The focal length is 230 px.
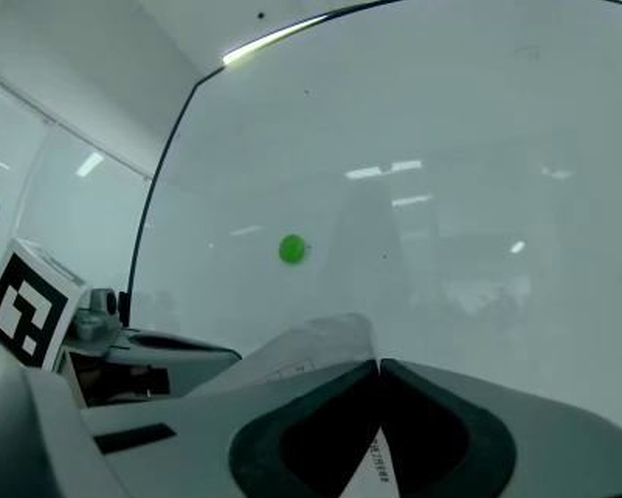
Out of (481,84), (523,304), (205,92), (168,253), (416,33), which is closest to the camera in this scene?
(523,304)

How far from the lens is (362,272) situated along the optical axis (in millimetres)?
211

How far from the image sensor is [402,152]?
22.1cm

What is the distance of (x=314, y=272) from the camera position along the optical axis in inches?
9.42

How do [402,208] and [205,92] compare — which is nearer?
[402,208]

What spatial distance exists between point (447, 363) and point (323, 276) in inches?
5.41

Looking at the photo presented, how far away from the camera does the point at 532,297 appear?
5.04 inches

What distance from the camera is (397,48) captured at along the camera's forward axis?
0.27 metres

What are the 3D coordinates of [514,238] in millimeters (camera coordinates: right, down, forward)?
(166, -9, 146)

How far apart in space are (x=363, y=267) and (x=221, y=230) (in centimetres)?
22.4

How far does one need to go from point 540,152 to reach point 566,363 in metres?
0.20

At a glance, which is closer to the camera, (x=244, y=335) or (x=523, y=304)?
(x=523, y=304)

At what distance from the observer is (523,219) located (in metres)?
0.14

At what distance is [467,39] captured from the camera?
211 millimetres

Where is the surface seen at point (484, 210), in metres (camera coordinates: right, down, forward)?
(0.149, -0.035, 0.164)

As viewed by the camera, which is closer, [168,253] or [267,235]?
[267,235]

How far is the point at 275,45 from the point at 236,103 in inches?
7.03

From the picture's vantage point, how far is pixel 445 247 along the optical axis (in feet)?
0.58

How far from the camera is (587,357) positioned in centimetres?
9.1

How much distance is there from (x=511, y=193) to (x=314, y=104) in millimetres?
285

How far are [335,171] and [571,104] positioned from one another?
28.7 cm

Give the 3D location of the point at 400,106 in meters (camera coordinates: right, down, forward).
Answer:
(0.098, -0.172, 0.237)

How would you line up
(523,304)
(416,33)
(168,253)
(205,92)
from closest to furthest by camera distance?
(523,304) → (416,33) → (168,253) → (205,92)
